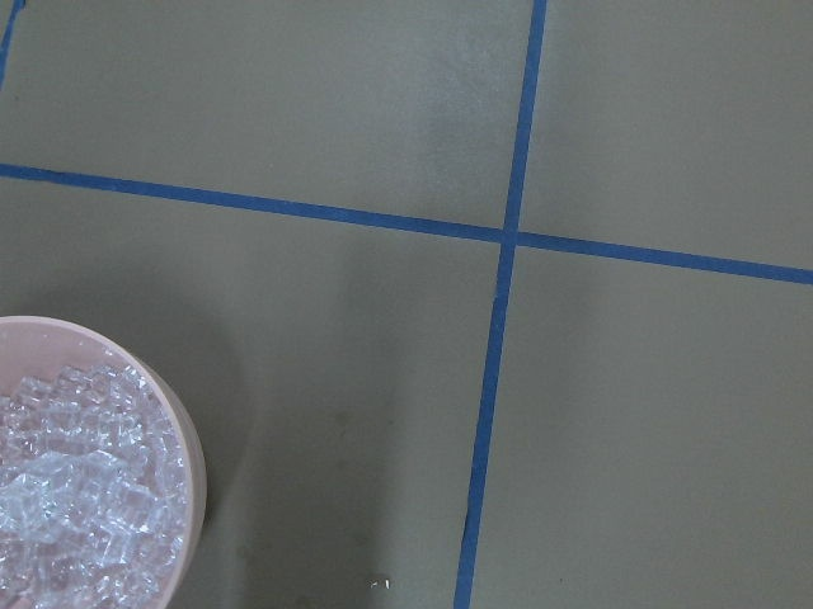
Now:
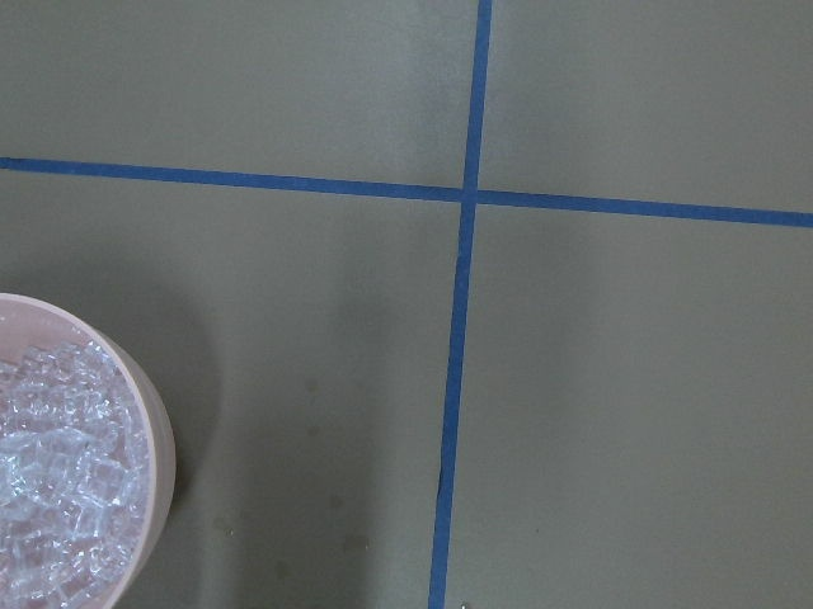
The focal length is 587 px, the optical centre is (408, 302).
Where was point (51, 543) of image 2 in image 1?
[77, 566]
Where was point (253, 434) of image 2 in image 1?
[281, 464]
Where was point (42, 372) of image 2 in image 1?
[76, 392]
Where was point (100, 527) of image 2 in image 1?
[127, 553]
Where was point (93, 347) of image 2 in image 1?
[129, 371]
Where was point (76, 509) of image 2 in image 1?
[104, 534]
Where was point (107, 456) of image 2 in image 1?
[136, 480]
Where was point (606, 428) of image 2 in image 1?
[635, 480]
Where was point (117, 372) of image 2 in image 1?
[151, 396]
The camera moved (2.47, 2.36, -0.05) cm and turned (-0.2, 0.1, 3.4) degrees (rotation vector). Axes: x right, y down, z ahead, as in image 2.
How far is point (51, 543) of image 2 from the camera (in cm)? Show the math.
In image 1: (77, 566)
Lens distortion: small
With the camera's turn undone = (77, 566) rotated by (0.2, -0.1, -3.4) degrees = (92, 583)
Parallax in x = 92 - 51 = 41 px
Pixels from centre = 92 - 408 = -316 px
Depth = (focal length * move right - pixels from centre * move ahead) / parallax = (587 * 2.47 - (-316) * (-0.05)) / 41 = (1449.89 - 15.8) / 41 = 1434.09 / 41 = 35.0 cm
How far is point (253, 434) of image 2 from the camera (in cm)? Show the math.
In image 1: (281, 464)
Lens distortion: small
With the camera's turn undone = (281, 464) rotated by (0.2, -0.1, -3.4) degrees = (290, 469)
Parallax in x = 290 - 253 = 37 px
Pixels from centre = 290 - 408 = -118 px
Depth = (focal length * move right - pixels from centre * move ahead) / parallax = (587 * 2.47 - (-118) * (-0.05)) / 37 = (1449.89 - 5.9) / 37 = 1443.99 / 37 = 39.0 cm
